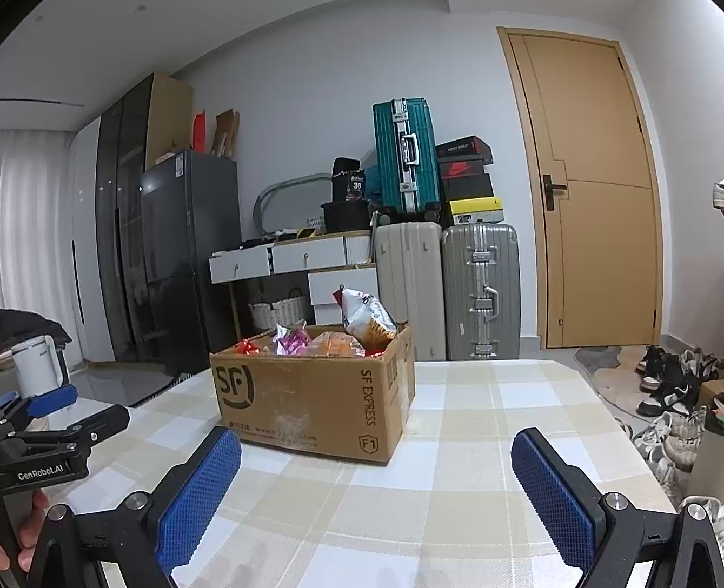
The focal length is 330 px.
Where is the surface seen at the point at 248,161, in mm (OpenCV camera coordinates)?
(-933, -1122, 2503)

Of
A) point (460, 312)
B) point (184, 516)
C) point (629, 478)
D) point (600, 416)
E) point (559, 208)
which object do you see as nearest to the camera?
point (184, 516)

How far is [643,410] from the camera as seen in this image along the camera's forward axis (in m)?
1.049

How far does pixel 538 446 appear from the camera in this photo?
8.2 centimetres

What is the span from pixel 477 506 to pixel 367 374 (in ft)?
0.506

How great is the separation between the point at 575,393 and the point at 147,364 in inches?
123.12

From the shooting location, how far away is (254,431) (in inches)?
14.00

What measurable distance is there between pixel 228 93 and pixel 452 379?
3135mm

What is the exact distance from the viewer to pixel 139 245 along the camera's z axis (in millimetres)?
2309

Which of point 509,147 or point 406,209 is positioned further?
point 509,147

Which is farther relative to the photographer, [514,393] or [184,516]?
[514,393]

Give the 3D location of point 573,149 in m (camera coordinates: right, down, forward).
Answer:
(1.589, -1.174, 2.014)

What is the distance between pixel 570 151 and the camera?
2.022 meters

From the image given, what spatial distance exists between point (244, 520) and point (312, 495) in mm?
68

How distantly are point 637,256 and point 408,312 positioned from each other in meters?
1.936

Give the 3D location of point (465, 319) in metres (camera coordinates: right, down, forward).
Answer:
(0.561, 0.132, 1.739)

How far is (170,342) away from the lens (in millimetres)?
2338

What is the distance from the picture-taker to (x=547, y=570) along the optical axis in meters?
0.136

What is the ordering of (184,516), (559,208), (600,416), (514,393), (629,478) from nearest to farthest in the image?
(184,516)
(629,478)
(600,416)
(514,393)
(559,208)

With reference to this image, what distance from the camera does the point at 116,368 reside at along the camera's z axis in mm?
2703

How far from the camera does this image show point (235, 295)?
2.253m

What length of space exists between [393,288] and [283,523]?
1658 mm

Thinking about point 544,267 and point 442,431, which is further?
point 544,267
